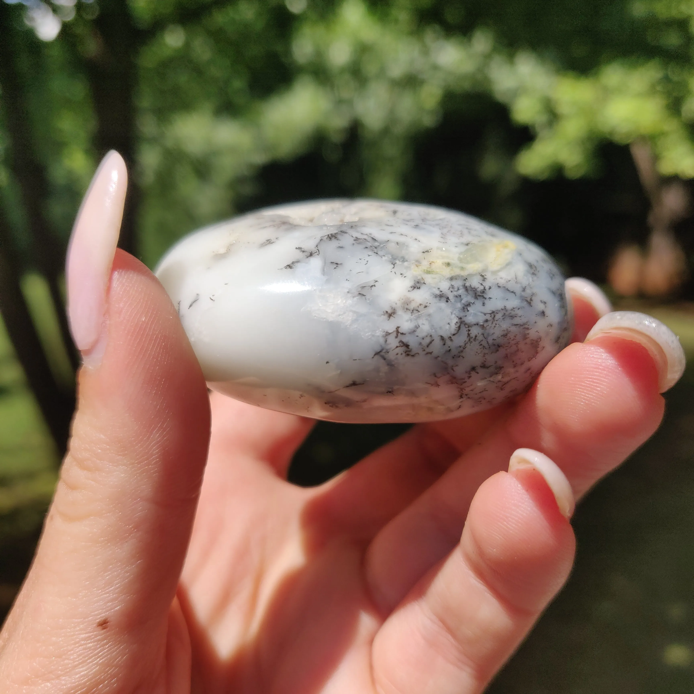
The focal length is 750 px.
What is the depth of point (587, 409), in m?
0.105
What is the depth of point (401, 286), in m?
0.103
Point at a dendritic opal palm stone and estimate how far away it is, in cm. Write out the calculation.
Position in the image: (367, 311)
Edges: (170, 294), (570, 322)
Size in the image = sqrt((570 - 170)**2 + (322 - 294)**2) = 401 px
True size ~ 5.6 cm
Distance from the camera = focal length * true size / size in the image = 750 * 5.6 / 401 = 10.5 cm
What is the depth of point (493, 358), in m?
0.104
